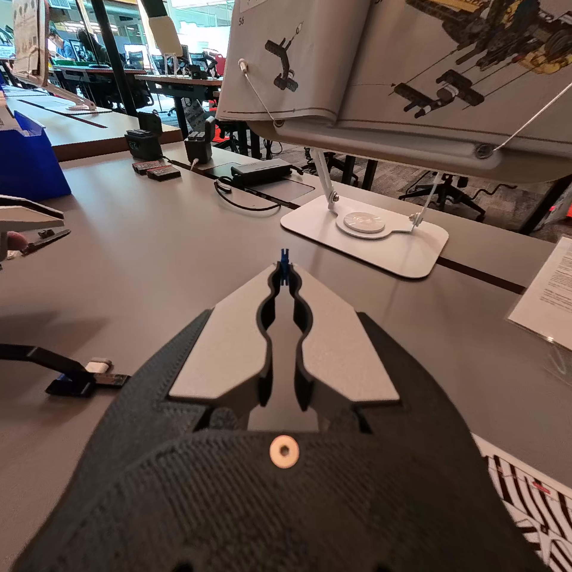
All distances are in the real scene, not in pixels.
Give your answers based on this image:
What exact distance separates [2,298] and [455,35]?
0.463m

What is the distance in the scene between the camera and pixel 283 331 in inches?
8.87

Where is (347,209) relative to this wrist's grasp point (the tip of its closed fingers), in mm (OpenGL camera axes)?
(107, 118, -263)

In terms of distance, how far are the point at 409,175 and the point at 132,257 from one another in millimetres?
3235

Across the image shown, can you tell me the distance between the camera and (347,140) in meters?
0.229

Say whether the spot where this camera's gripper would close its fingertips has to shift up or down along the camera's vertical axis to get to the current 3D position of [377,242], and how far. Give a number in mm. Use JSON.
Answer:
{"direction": "up", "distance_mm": 47}

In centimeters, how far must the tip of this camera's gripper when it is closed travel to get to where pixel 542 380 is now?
23.4

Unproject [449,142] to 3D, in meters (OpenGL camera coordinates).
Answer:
(0.133, 0.117, -0.195)

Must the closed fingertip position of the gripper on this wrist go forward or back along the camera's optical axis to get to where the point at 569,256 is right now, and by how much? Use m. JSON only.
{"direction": "forward", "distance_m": 0.185}

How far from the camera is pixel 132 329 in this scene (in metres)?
0.221

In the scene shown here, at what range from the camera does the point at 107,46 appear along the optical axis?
1120 mm

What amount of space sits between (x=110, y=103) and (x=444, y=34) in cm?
549.5

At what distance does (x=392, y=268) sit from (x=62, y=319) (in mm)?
353

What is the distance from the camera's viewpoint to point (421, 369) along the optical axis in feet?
0.236

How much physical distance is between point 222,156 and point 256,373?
70.1cm

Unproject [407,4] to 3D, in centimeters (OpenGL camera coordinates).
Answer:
(9.6, 22.1, -18.8)

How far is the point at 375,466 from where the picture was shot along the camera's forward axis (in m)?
0.048

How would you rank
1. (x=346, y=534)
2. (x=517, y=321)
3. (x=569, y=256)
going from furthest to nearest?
(x=569, y=256)
(x=517, y=321)
(x=346, y=534)

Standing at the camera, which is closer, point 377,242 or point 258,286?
point 258,286

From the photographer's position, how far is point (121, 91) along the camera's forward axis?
123.6 centimetres

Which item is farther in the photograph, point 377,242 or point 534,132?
point 377,242

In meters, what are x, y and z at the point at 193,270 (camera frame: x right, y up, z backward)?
(-0.111, 0.018, -0.287)

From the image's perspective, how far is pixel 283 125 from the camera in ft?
0.832

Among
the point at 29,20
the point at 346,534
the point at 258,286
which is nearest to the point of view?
the point at 346,534

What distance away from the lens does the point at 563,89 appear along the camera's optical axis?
0.534 feet

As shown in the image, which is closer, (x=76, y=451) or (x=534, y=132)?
(x=76, y=451)

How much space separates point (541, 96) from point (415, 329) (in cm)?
19.4
